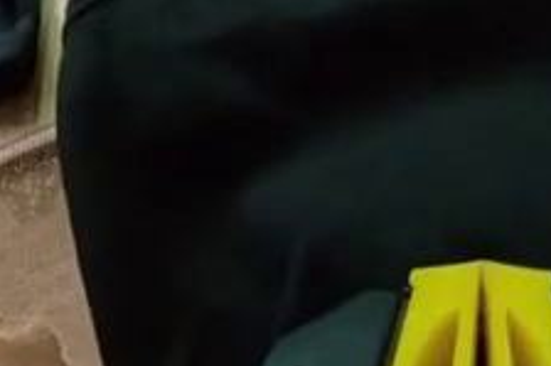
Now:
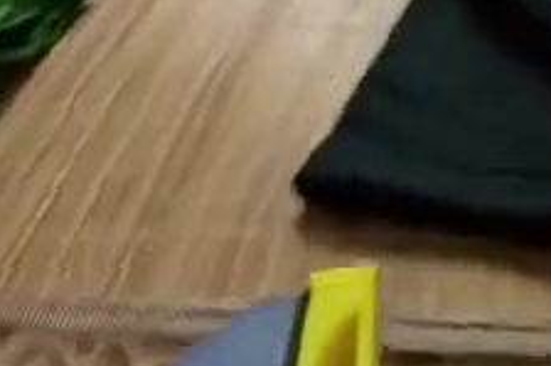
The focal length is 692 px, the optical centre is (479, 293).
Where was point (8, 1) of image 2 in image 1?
out of view
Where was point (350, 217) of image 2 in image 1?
out of view
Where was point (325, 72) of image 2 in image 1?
out of view
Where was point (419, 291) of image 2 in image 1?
out of view
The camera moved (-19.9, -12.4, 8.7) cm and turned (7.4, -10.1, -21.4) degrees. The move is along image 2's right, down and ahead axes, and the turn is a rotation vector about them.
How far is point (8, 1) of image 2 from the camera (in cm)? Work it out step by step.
Same point in image 1: out of view, so can't triangulate
Estimated depth: about 39.9 cm
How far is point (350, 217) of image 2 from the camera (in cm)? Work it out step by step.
Same point in image 1: out of view, so can't triangulate
Estimated depth: about 30.3 cm
